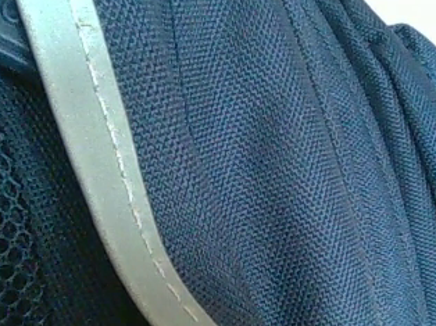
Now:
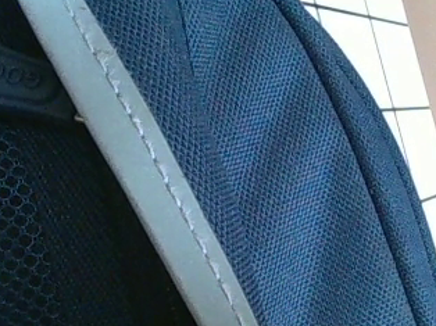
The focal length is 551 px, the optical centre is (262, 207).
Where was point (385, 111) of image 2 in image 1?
out of view
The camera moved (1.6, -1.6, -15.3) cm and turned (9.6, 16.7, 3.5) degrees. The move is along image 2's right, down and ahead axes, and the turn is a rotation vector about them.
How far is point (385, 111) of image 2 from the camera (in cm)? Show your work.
Match in image 1: out of view, so can't triangulate
Depth by eye ≈ 55.9 cm
